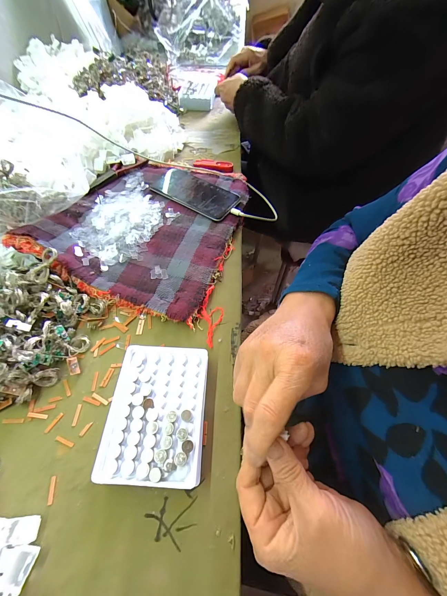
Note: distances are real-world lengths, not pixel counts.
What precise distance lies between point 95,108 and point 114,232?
0.404 metres

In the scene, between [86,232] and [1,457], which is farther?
[86,232]

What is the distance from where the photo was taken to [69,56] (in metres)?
0.824

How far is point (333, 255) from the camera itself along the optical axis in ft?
1.019

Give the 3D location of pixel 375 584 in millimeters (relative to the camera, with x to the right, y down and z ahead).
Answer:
(92, 174, 151)

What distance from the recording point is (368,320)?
223 mm

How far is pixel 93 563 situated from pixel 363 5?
797mm

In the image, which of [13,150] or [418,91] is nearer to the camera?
[418,91]

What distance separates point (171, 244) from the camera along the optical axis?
0.393 meters

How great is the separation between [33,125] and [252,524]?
2.634ft

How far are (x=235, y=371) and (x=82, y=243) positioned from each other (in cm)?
32.0

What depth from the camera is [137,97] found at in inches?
23.48

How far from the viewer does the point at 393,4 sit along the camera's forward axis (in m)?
0.377

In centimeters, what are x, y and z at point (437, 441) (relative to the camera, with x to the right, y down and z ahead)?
(16.2, 10.9, 18.9)

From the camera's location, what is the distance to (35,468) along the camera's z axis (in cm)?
24.8

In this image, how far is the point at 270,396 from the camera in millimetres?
170

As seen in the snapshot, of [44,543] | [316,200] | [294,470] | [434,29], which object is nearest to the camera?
[294,470]

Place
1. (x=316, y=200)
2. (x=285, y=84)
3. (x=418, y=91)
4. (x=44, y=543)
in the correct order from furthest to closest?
(x=316, y=200) → (x=285, y=84) → (x=418, y=91) → (x=44, y=543)

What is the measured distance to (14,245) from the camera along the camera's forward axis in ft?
1.108

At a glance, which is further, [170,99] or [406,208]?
[170,99]

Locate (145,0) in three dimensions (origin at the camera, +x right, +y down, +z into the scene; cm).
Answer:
(-33.4, -127.7, 107.0)

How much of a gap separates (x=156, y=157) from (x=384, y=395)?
22.92 inches

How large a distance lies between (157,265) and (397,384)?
12.64 inches
